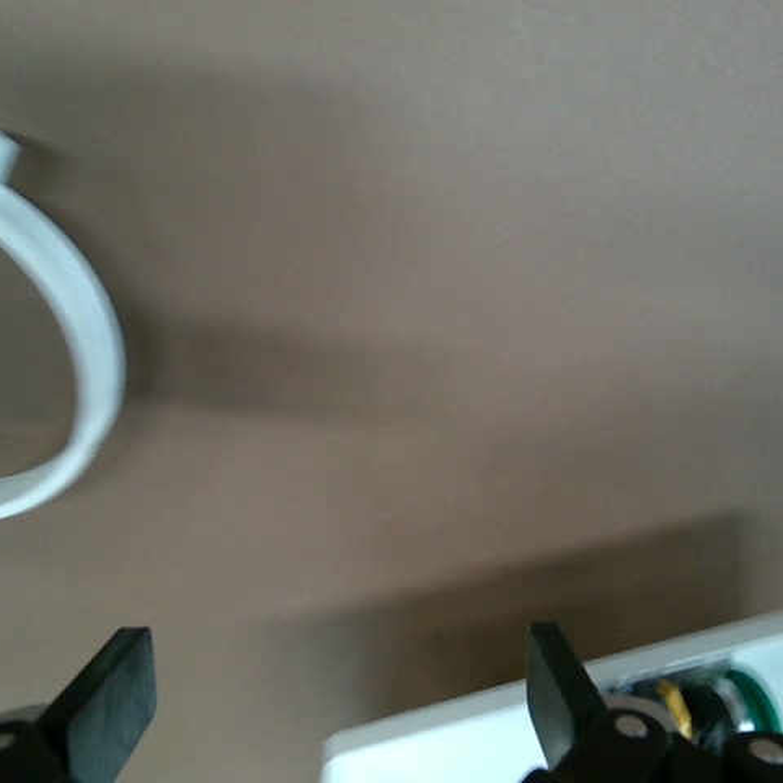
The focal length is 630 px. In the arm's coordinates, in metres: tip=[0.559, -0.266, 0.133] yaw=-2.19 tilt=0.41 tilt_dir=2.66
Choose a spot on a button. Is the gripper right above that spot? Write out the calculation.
Button: at (738, 703)
Where the gripper would land: (340, 381)
Offset right in the image ≈ 0.186 m
Offset up in the image ≈ -0.145 m
Image right, in the arm's axes = (cos(yaw), sin(yaw)) = (cos(-2.19), sin(-2.19)) = (-0.580, -0.814)
Image up, in the arm's axes = (-sin(yaw), cos(yaw)) = (0.814, -0.580)
Move = offset right * image right + offset up * image up = 0.186 * (-0.580, -0.814) + (-0.145) * (0.814, -0.580) = (-0.226, -0.067) m
Target = tip + move = (0.559, -0.266) + (-0.226, -0.067) = (0.333, -0.333) m
Distance to move = sqrt((-0.226)^2 + (-0.067)^2) = 0.236 m
Lined up (within 0.02 m)? 0.236 >= 0.02, so no
